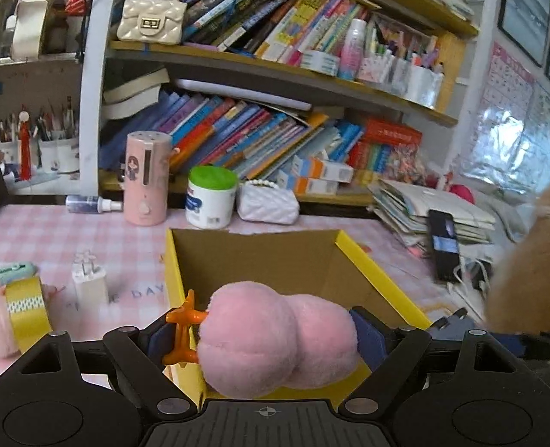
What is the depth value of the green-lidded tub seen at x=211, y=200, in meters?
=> Estimated at 0.579 m.
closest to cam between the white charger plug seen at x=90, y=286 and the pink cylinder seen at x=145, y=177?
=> Closer: the white charger plug
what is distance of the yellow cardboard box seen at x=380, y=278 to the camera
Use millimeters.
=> Roughly 371 mm.
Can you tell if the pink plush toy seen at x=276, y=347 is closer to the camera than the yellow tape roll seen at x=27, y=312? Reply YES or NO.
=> YES
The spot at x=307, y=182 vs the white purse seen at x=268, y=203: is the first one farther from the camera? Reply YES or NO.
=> YES
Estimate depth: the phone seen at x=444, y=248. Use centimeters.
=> It's roughly 61.5 cm from the lens.
